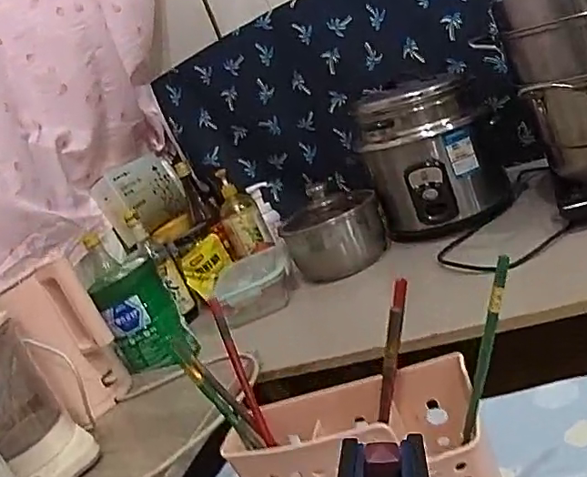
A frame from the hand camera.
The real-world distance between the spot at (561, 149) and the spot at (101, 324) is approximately 28.7 inches.
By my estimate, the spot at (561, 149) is 30.7 inches from the camera.
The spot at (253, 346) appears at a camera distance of 34.0 inches.
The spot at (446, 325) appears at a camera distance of 26.2 inches.
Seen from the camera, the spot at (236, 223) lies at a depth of 47.0 inches.
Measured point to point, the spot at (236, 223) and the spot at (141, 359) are 15.7 inches apart.
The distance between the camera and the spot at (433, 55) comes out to 43.3 inches.
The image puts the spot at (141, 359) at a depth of 35.0 inches.
